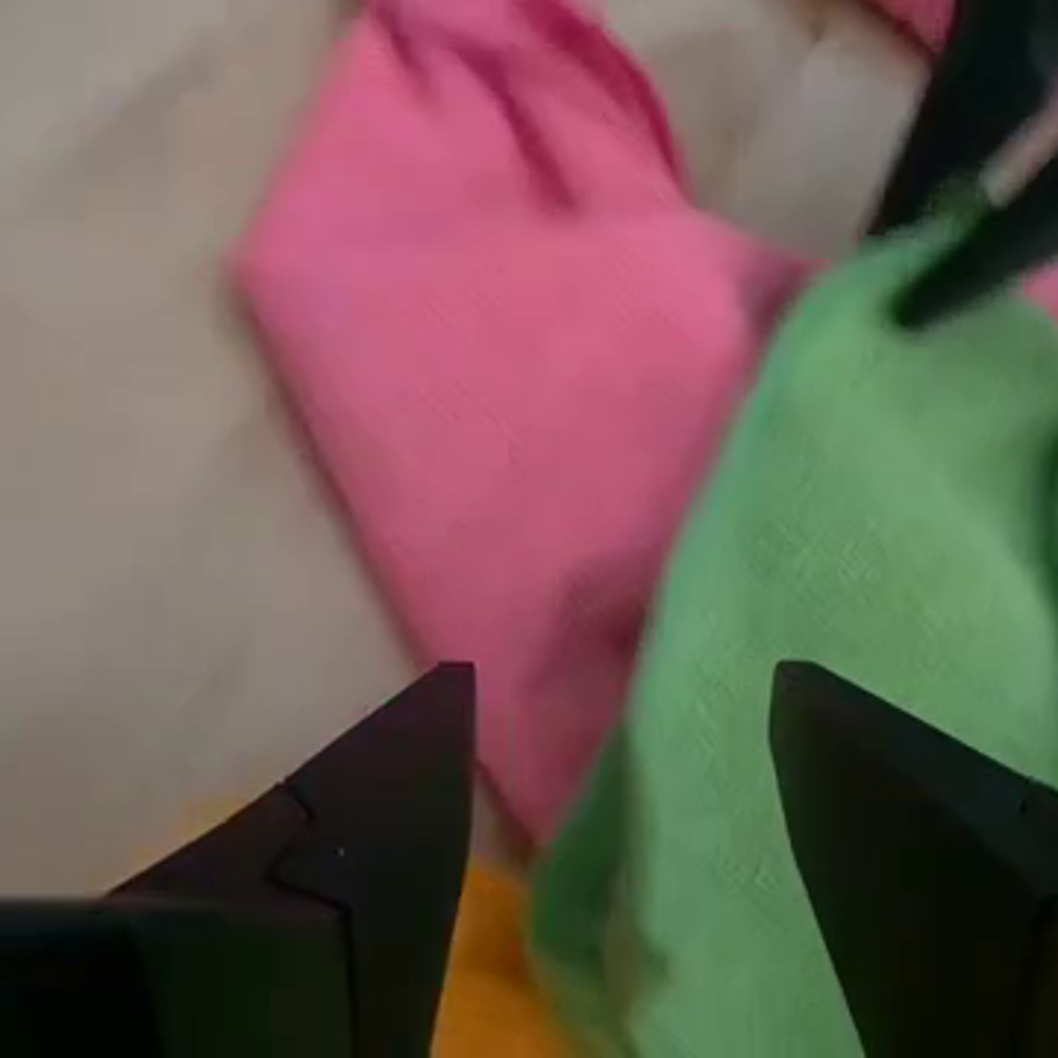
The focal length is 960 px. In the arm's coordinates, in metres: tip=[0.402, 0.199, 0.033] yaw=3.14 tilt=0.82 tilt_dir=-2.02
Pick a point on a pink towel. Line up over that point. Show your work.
Pink towel: pixel (512, 310)
Going straight down, the gripper lands at: (514, 742)
Offset right in the picture ≈ -0.004 m
Offset up in the picture ≈ 0.070 m
Picture right, in the arm's axes = (cos(yaw), sin(yaw)) = (cos(3.14), sin(3.14)) = (-1.000, 0.002)
Picture up, in the arm's axes = (-sin(yaw), cos(yaw)) = (-0.002, -1.000)
Move = offset right × picture right + offset up × picture up = -0.004 × (-1.000, 0.002) + 0.070 × (-0.002, -1.000) = (0.004, -0.070) m
New position = tip + move = (0.402, 0.199) + (0.004, -0.070) = (0.406, 0.129) m
Distance to move = √(0.004² + (-0.070)²) = 0.070 m
Lined up already (within 0.02 m)? 0.070 ≥ 0.02, so no
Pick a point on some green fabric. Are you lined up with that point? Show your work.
Green fabric: pixel (971, 533)
Going straight down, the gripper lands at: (514, 742)
Offset right in the picture ≈ 0.079 m
Offset up in the picture ≈ 0.040 m
Picture right, in the arm's axes = (cos(yaw), sin(yaw)) = (cos(3.14), sin(3.14)) = (-1.000, 0.002)
Picture up, in the arm's axes = (-sin(yaw), cos(yaw)) = (-0.002, -1.000)
Move = offset right × picture right + offset up × picture up = 0.079 × (-1.000, 0.002) + 0.040 × (-0.002, -1.000) = (-0.079, -0.040) m
New position = tip + move = (0.402, 0.199) + (-0.079, -0.040) = (0.323, 0.159) m
Distance to move = √((-0.079)² + (-0.040)²) = 0.089 m
Lined up (within 0.02 m)? 0.089 ≥ 0.02, so no
